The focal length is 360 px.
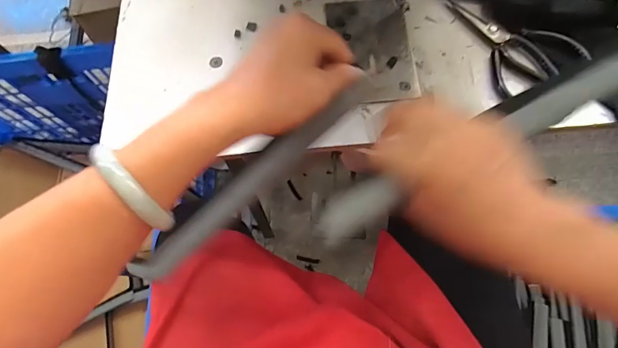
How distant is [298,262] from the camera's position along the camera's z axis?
39.74 inches

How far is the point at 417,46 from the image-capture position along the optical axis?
1.345 ft

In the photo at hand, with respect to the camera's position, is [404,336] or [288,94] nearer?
[288,94]

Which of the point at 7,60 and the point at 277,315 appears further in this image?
the point at 7,60

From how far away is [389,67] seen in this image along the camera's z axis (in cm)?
39.6

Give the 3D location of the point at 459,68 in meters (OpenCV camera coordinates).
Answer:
(0.166, -0.117, 0.395)

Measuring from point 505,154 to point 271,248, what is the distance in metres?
0.853

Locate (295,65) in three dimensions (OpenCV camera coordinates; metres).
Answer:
(-0.009, -0.075, 0.246)

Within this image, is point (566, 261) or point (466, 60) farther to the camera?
point (466, 60)

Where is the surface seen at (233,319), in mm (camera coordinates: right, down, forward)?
(-89, 171, 425)

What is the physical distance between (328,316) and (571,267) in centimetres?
27.4

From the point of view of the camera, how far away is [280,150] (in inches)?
12.85

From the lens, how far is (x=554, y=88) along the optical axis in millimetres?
278

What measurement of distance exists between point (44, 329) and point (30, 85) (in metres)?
0.869

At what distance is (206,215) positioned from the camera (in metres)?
0.345

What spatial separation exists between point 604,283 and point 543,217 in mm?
59

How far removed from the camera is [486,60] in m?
0.393

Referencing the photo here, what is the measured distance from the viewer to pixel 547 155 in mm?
1080

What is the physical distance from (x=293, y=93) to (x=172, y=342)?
341 mm

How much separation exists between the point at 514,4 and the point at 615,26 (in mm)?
114

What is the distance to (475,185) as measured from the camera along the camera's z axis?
0.224m

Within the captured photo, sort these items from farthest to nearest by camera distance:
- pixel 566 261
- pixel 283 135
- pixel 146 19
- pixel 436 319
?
pixel 146 19 → pixel 436 319 → pixel 283 135 → pixel 566 261

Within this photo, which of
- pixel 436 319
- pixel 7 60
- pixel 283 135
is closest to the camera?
pixel 283 135
